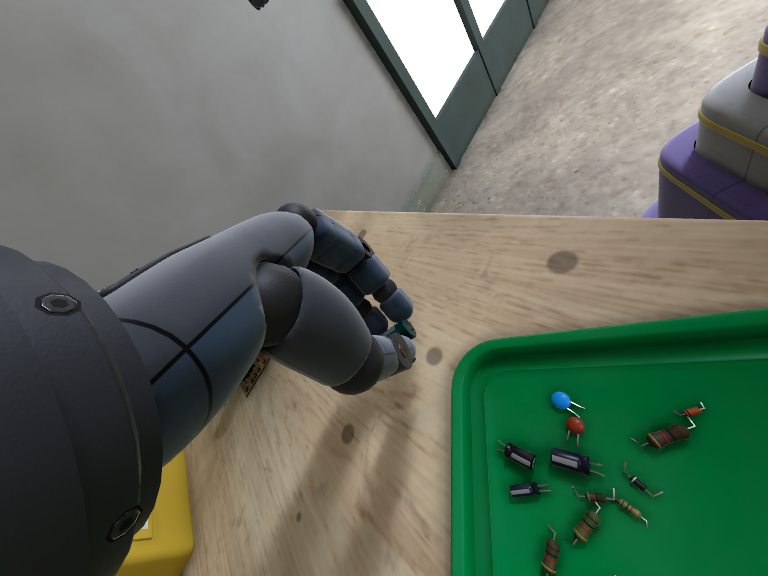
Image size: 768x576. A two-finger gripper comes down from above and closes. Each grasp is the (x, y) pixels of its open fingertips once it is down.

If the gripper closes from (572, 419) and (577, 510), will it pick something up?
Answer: Yes

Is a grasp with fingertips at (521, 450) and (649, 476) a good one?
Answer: No

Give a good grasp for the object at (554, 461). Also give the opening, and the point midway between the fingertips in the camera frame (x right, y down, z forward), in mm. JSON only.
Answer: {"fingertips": [[570, 420], [581, 508]], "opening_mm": 29, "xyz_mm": [73, 67, 105]}

